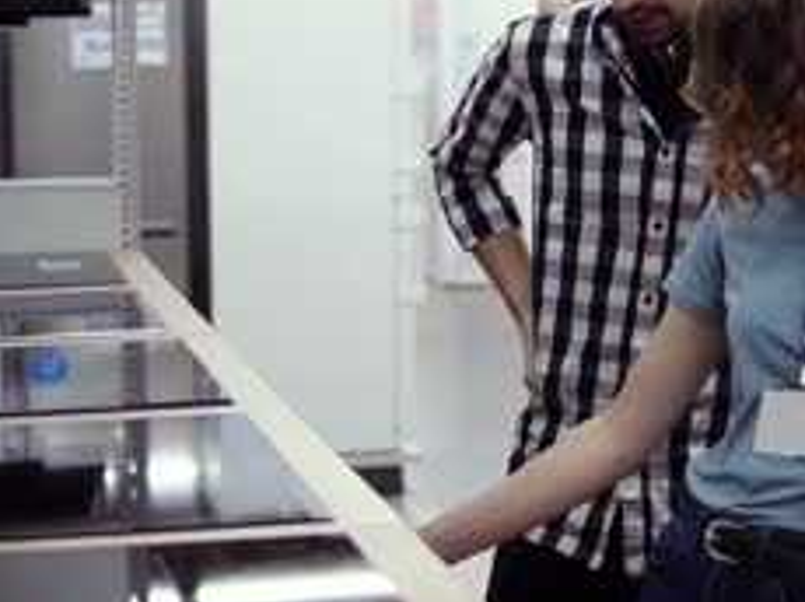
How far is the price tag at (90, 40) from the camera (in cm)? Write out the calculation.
Opposite edges: (99, 0), (100, 70)
Actual size ≈ 18.3 cm
Size in pixels = √((100 - 99)² + (70 - 0)²) = 70 px
Focal length ≈ 1990 px
Depth = focal length · actual size / size in pixels = 1990 · 18.3 / 70 = 520.2 cm
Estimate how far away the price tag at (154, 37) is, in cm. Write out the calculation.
Opposite edges: (151, 0), (153, 67)
Actual size ≈ 21.1 cm
Size in pixels = √((153 - 151)² + (67 - 0)²) = 67 px
Depth = focal length · actual size / size in pixels = 1990 · 21.1 / 67 = 626.7 cm
